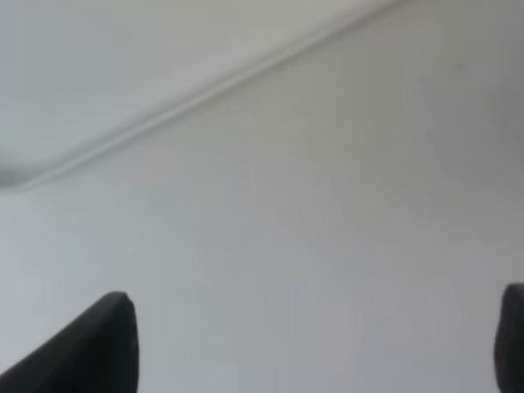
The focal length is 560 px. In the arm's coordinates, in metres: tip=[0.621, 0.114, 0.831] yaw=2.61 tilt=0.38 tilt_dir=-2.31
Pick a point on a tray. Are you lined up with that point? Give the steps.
Tray: pixel (115, 40)
Spot straight below the gripper: (282, 241)
Offset right in the image ≈ -0.062 m
Offset up in the image ≈ 0.078 m
Image right, in the arm's axes = (cos(yaw), sin(yaw)) = (cos(2.61), sin(2.61)) = (-0.862, 0.507)
Image up, in the arm's axes = (-sin(yaw), cos(yaw)) = (-0.507, -0.862)
Move = offset right × image right + offset up × image up = -0.062 × (-0.862, 0.507) + 0.078 × (-0.507, -0.862) = (0.014, -0.099) m
New position = tip + move = (0.621, 0.114) + (0.014, -0.099) = (0.635, 0.015) m
Distance to move = √(0.014² + (-0.099)²) = 0.100 m
Lined up (within 0.02 m)? 0.100 ≥ 0.02, so no
